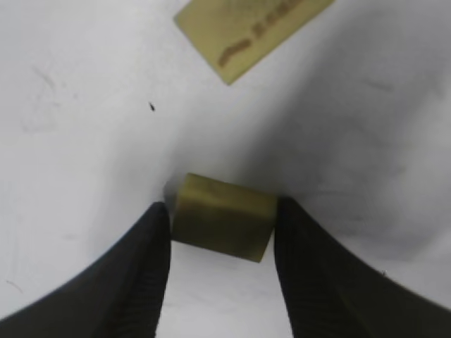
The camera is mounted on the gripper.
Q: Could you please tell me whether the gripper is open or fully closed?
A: The gripper is partly open, with its two fingers on either side of a block.
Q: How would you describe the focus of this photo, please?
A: Soft and somewhat blurry.
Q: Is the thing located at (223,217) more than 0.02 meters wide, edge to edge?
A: yes
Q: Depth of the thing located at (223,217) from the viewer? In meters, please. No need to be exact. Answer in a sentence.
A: The depth at the thing located at (223,217) is 0.11 meters.
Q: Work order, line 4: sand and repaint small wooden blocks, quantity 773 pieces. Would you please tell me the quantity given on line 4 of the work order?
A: The quantity on line 4 is 773 pieces.
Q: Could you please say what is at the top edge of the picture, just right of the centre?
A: It is a yellowish, straight-edged piece with a brown mark on it, partly cut off by the frame.
